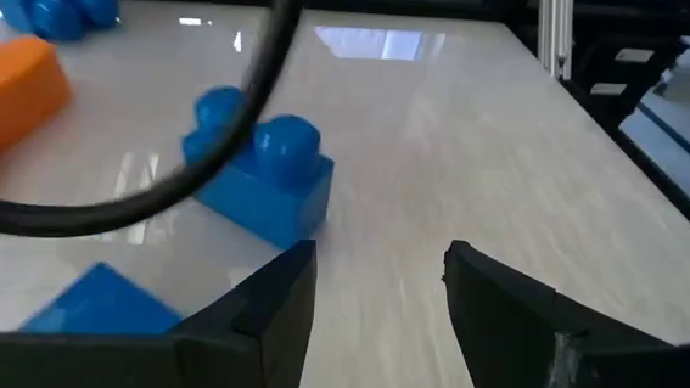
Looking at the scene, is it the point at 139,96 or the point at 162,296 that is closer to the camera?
the point at 162,296

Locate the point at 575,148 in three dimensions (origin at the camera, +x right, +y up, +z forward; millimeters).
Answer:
(158, 31, 274)

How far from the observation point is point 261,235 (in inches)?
7.32

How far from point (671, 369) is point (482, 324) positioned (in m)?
0.042

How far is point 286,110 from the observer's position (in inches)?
10.16

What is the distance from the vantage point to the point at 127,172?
203 millimetres

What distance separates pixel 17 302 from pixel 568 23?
0.423 meters

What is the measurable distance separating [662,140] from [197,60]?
7.153ft

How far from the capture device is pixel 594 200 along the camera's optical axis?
24.1 centimetres

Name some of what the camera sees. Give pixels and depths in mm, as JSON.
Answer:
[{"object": "loose blue brick", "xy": [263, 175], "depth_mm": 160}]

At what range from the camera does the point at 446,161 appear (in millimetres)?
246

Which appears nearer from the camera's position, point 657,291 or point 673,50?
point 657,291

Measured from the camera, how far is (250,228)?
0.186 metres

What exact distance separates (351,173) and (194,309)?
4.36 inches

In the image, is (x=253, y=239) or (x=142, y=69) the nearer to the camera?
(x=253, y=239)

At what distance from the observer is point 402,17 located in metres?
0.383

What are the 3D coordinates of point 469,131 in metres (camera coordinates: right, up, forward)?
(0.084, 0.042, 0.271)

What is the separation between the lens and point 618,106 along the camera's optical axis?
503 millimetres
